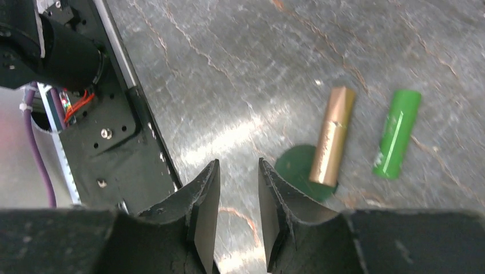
Cropping slivers off the image's upper edge, which object is lost sooner, the gold tube at column 324, row 173 or the green tube at column 406, row 100?
Answer:
The green tube
Imagine arms parked at each side of the frame. Which arm, right or left, would need to stretch more to reach the gold tube at column 324, row 173?
Answer:
Left
If you index the photo as a matrix with rows counted from the top, does the gold tube at column 324, row 173 sit in a later row than the green tube at column 406, row 100?
Answer:
Yes
If this image had been mistakenly mirrored left-to-right, on which side of the green tube at column 406, row 100 would the gold tube at column 324, row 173 appear, left or right?
Answer:
Right
If the gripper sweeps from the far left of the camera view to the far right, does it pass the green tube at column 406, row 100 before or after passing its current position?
Answer:
After
